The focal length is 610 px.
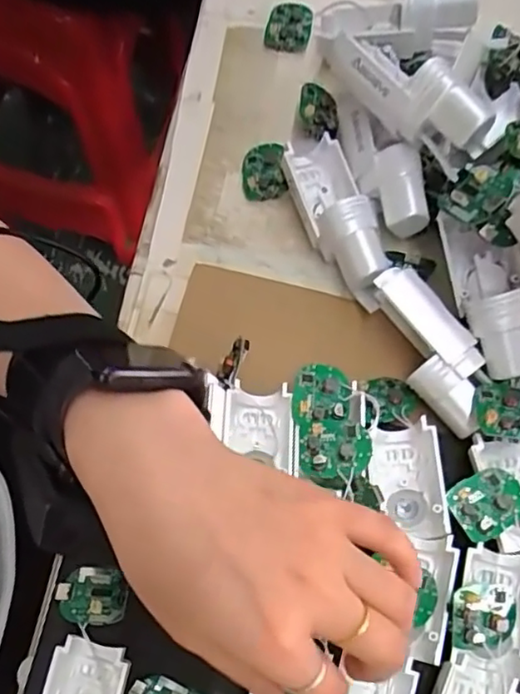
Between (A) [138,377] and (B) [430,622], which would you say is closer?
(A) [138,377]

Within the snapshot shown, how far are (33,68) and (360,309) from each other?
71.5cm

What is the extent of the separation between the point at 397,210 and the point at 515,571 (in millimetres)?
197

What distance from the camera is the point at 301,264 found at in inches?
14.58

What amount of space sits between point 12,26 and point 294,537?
838mm

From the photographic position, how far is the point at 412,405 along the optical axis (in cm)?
32.6

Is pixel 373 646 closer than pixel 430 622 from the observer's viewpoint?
Yes

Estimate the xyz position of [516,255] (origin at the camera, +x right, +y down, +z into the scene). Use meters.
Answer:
(0.128, -0.041, 0.325)

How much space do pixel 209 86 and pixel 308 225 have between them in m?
0.127

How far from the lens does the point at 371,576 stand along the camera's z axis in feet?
0.689

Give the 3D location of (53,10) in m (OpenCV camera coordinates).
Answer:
(-0.253, -0.392, 0.810)

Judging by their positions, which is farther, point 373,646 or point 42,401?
point 42,401

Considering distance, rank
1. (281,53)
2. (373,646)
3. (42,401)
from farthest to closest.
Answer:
1. (281,53)
2. (42,401)
3. (373,646)

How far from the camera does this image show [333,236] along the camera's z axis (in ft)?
1.149

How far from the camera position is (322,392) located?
30.7 cm

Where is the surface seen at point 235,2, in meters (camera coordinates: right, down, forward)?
(-0.018, -0.221, 0.453)

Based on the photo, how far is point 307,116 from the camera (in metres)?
0.397

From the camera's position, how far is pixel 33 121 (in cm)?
134.3

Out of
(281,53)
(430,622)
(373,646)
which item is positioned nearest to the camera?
(373,646)

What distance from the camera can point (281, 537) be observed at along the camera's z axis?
201mm

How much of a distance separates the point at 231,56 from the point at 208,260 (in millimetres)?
150

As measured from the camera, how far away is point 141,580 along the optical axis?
20.7 cm

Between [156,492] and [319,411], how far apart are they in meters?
0.120
